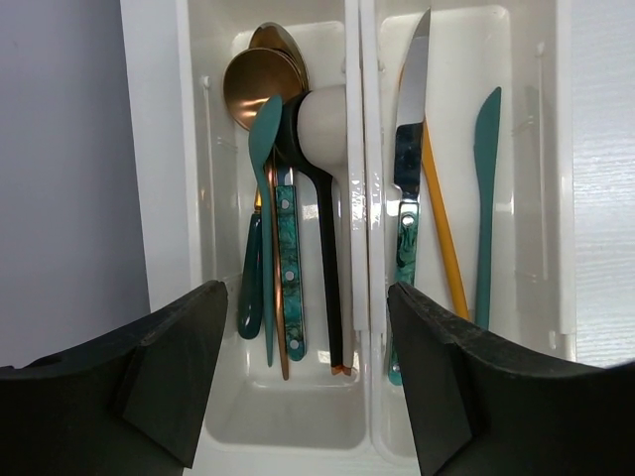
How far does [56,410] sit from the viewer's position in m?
0.056

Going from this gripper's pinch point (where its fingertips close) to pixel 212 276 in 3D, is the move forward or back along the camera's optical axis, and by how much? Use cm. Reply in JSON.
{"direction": "forward", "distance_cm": 7.4}

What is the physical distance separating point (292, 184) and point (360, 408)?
0.139 metres

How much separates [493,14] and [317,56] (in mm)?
111

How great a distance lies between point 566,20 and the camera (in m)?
0.179

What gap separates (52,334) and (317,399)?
6.71 inches

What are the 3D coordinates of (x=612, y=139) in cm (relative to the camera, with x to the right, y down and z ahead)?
(17.5, -6.2, 22.9)

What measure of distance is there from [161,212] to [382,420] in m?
0.203

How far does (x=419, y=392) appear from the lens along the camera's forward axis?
0.103 meters

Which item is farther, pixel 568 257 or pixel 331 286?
pixel 331 286

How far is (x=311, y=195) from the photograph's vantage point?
0.255 m

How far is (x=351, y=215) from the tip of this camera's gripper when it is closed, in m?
0.061

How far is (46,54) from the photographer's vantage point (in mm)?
244

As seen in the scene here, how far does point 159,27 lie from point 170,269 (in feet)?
0.570

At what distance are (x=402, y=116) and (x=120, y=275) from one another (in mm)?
236

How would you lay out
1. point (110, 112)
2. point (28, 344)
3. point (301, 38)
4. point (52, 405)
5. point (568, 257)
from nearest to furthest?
point (52, 405)
point (568, 257)
point (28, 344)
point (301, 38)
point (110, 112)

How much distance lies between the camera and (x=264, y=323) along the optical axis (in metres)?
0.266

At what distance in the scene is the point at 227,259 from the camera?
0.244 metres

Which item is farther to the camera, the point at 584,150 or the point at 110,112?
the point at 110,112

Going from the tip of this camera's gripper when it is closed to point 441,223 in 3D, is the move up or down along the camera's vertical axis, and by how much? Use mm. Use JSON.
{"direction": "up", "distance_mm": 29}

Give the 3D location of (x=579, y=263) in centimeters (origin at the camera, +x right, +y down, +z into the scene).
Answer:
(15.9, 1.2, 23.5)

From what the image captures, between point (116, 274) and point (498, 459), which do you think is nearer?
point (498, 459)

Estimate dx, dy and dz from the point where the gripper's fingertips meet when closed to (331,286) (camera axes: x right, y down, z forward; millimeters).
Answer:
(13, 10, 95)

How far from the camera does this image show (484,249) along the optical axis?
0.239 metres

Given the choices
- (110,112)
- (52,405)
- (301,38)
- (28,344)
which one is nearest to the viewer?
(52,405)

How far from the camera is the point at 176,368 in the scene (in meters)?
0.099

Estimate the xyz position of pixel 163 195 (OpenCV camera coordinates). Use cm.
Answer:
(-11.3, -3.4, 27.9)
